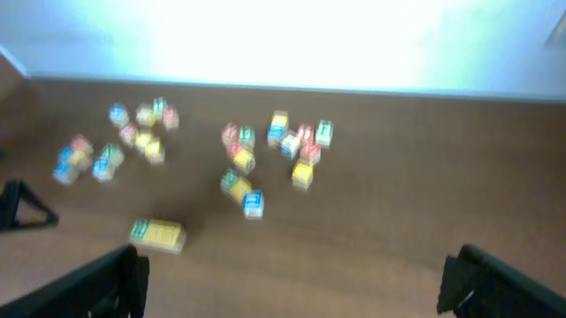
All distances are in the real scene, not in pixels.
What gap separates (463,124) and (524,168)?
0.135m

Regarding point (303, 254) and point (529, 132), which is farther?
point (529, 132)

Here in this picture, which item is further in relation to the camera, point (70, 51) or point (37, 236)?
point (70, 51)

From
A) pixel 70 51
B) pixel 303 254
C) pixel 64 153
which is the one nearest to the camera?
pixel 303 254

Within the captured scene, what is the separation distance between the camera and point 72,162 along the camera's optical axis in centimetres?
62.2

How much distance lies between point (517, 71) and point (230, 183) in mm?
634

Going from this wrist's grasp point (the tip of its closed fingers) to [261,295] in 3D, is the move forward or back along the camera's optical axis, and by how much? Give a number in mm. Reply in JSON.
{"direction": "forward", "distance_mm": 341}

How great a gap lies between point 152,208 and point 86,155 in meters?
0.235

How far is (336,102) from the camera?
69.3cm

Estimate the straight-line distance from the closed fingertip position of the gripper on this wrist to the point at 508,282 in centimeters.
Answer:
6.1

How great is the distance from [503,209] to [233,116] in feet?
1.872

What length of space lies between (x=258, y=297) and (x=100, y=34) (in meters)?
0.766

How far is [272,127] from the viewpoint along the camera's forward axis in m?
0.617

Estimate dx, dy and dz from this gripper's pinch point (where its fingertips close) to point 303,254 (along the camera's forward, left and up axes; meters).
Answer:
(0.373, -0.038, -0.123)

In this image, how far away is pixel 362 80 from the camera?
694 millimetres

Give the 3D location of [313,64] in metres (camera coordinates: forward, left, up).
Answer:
(0.687, -0.079, 0.224)

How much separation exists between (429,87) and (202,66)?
571 millimetres

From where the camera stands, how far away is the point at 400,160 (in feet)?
1.852

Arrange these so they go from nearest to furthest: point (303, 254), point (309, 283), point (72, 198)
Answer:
point (309, 283), point (303, 254), point (72, 198)

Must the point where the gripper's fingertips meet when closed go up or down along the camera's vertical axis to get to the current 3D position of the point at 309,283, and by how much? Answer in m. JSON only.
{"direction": "down", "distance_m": 0.158}

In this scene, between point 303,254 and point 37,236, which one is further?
point 37,236

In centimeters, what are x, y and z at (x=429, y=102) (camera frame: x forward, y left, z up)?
(65.8, -34.3, 12.8)

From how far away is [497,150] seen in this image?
555 millimetres

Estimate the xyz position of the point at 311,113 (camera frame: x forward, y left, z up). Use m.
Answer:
(0.678, -0.073, 0.106)

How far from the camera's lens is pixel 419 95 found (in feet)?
2.220

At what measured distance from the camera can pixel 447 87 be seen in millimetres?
655

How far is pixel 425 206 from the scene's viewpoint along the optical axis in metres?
0.497
